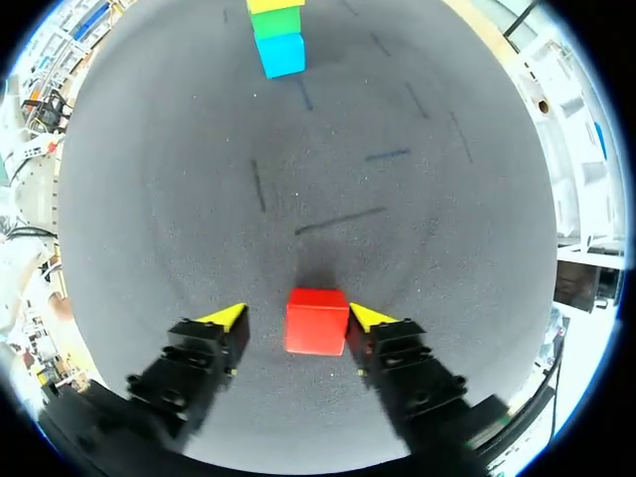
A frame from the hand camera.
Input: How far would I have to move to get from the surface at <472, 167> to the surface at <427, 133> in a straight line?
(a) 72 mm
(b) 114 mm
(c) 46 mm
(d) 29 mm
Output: c
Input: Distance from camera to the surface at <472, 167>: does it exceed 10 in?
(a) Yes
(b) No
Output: b
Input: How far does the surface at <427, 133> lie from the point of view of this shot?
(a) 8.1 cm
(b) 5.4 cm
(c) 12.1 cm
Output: c
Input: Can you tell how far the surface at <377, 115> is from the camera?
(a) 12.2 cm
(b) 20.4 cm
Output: a
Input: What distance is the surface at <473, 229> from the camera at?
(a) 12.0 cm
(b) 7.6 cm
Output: a
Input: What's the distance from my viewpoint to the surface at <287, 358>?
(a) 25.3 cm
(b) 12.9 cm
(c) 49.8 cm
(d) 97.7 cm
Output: b
